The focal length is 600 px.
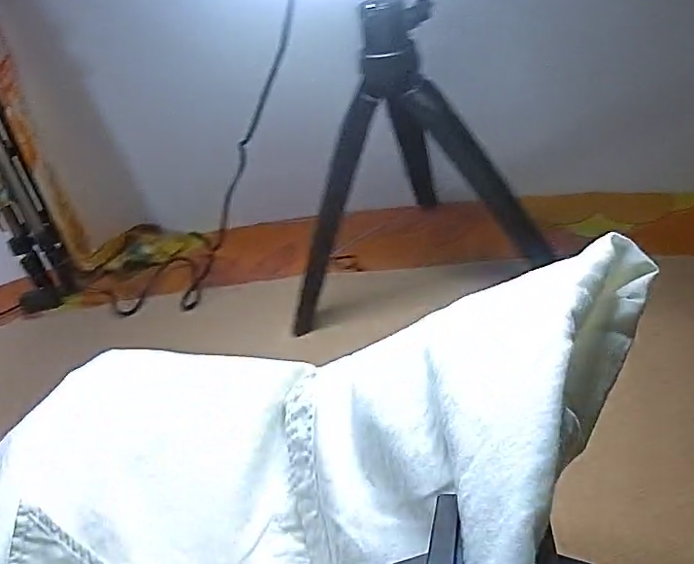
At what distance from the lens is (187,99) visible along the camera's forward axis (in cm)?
47.4

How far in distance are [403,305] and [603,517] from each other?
192 millimetres

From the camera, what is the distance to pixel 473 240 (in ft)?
1.36

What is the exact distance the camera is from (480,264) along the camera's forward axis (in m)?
0.39

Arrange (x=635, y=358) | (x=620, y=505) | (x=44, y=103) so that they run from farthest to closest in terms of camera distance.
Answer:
1. (x=44, y=103)
2. (x=635, y=358)
3. (x=620, y=505)

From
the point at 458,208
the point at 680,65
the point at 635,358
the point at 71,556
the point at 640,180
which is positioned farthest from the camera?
the point at 458,208

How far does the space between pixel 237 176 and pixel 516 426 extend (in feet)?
1.45

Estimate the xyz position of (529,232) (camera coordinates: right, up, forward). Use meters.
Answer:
(0.100, 0.028, 0.319)

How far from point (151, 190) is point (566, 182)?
0.38m

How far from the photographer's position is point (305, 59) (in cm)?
41.9

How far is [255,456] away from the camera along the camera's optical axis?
0.21 meters

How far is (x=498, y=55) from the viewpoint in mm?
379

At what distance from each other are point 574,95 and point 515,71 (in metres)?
0.04

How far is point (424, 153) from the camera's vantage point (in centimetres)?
39.9

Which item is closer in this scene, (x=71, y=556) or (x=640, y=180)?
(x=71, y=556)

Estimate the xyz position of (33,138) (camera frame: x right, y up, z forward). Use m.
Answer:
(-0.317, 0.147, 0.525)

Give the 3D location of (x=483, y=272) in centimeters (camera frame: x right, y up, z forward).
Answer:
(9.0, 0.7, 38.6)

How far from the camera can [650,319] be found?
31.1 centimetres

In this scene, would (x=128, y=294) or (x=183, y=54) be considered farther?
(x=128, y=294)

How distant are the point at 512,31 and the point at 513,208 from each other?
0.14 meters

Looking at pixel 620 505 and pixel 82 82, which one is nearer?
pixel 620 505

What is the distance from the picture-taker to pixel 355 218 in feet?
1.60

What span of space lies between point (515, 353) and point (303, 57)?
1.171 ft
